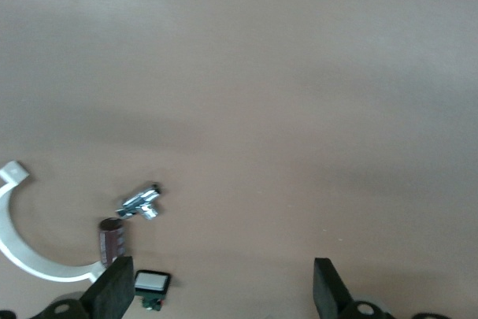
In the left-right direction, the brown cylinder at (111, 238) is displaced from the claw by 158 millimeters left.
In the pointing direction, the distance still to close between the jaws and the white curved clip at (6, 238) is 241 millimeters.
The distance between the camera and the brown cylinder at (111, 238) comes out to 389 millimeters.
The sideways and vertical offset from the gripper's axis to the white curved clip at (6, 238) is 310 millimeters left and 66 millimeters down.
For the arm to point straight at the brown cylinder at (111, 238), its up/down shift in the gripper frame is 58 millimeters down.
